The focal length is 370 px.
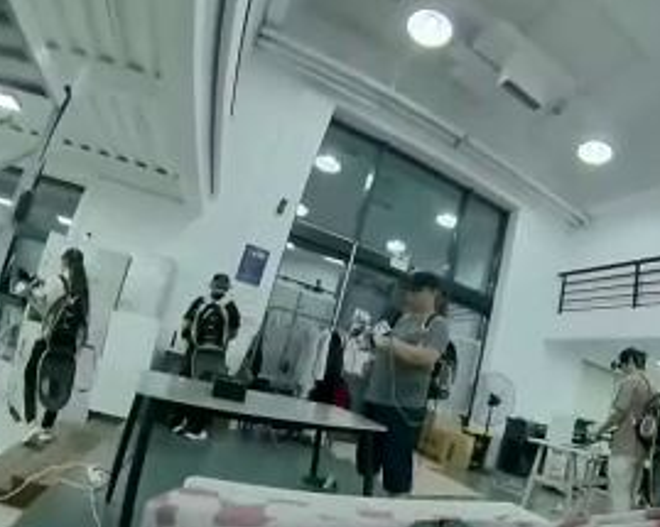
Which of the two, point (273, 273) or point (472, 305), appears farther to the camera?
point (472, 305)

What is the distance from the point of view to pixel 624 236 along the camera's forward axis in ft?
16.978

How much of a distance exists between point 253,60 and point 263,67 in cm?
17.4

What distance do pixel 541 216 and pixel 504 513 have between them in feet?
22.617

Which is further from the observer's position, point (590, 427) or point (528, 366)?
point (528, 366)

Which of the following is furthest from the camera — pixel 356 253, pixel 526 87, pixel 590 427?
pixel 356 253

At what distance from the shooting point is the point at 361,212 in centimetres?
560.0

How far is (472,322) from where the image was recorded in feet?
19.143

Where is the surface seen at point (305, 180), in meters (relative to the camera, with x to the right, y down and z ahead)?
(-0.339, -1.114, 5.108)

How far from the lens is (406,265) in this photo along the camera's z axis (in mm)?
5549

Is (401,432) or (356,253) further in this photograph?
(356,253)

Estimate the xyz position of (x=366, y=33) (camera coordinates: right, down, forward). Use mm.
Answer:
(405, -3496, 5373)

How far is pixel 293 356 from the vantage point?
444.5 cm

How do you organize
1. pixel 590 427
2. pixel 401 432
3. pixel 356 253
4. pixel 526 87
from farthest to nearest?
pixel 356 253 > pixel 526 87 > pixel 590 427 > pixel 401 432

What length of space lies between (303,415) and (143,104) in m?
2.946

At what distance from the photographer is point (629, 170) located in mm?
5267

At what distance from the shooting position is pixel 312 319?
475.9 cm

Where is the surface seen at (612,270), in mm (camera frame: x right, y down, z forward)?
(4681, -68, 5104)

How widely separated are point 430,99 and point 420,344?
519.9cm

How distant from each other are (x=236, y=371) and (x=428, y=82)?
5.098 metres

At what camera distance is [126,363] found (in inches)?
141.51

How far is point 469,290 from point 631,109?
394.0cm

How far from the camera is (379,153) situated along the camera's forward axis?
5921mm
